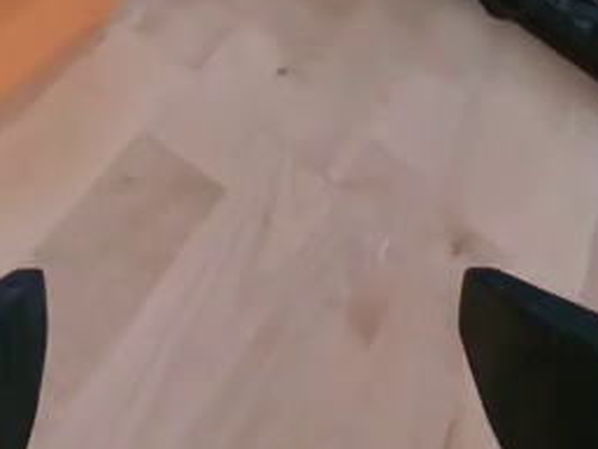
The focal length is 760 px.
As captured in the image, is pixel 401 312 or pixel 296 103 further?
pixel 296 103

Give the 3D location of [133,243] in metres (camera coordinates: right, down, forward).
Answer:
(-0.070, 0.008, 0.314)

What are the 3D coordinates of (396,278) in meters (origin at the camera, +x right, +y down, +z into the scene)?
(0.045, 0.025, 0.374)

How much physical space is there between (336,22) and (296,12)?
0.027m

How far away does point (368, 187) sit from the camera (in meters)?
0.397

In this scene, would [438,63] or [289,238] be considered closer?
[289,238]

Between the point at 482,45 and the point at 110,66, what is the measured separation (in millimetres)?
266

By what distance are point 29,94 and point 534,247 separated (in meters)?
0.278

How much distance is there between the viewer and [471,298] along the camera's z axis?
110 millimetres

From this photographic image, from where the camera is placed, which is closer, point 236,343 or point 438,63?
point 236,343

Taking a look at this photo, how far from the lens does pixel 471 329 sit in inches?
4.36

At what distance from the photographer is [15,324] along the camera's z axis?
8.8 centimetres

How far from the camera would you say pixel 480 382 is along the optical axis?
0.350 ft

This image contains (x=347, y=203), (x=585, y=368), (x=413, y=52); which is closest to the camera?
(x=585, y=368)

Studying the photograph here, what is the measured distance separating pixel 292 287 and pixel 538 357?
9.92 inches

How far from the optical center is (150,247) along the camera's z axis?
31.7cm

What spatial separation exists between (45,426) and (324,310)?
0.441 ft

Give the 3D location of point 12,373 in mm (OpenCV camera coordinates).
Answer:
(-35, 18, 88)

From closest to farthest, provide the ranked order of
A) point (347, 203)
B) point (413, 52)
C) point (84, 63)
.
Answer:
point (84, 63)
point (347, 203)
point (413, 52)

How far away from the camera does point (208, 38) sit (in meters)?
0.397

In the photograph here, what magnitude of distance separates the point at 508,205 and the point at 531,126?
0.250ft

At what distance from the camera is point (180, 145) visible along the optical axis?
1.155ft

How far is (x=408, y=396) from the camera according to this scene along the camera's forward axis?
1.125 ft
